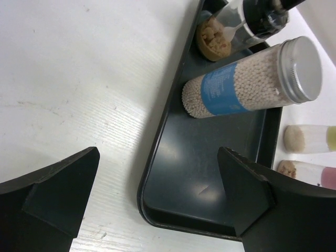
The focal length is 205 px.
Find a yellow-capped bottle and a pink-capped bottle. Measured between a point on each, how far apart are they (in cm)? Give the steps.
Yellow-capped bottle: at (309, 137), depth: about 39.2 cm
Pink-capped bottle: at (309, 174), depth: about 36.7 cm
Difference across the image: about 7.0 cm
Depth difference = 39.2 - 36.7 = 2.5 cm
Distance = sqrt(difference across the image^2 + depth difference^2) = sqrt(7.0^2 + 2.5^2) = 7.4 cm
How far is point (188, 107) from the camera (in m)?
0.28
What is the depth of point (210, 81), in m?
0.24
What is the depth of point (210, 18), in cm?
29.1
